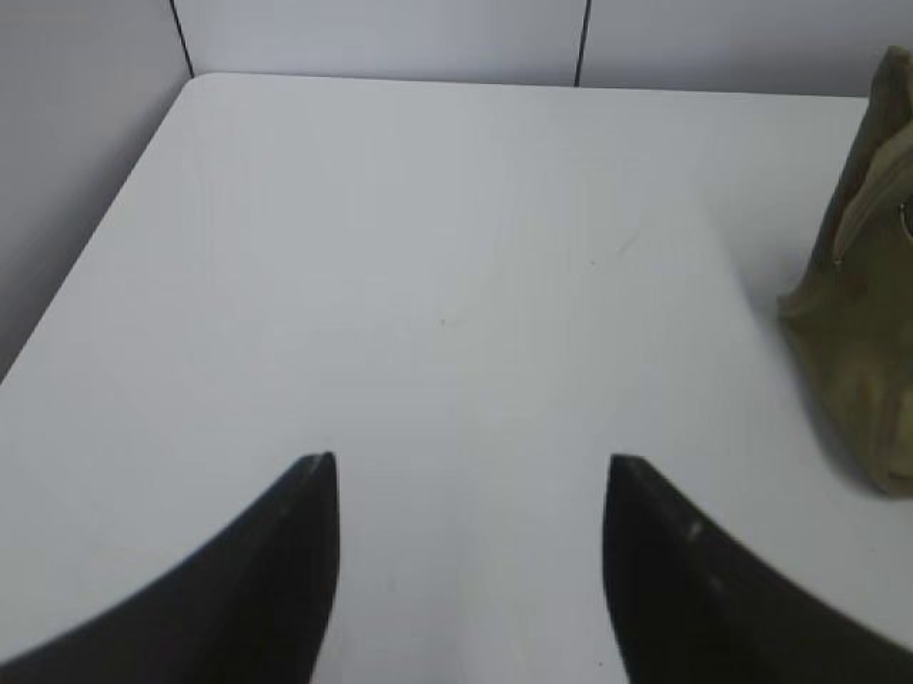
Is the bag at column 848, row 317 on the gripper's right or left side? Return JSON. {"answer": "right"}
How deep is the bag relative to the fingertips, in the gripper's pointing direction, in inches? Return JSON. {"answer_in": 11.6}
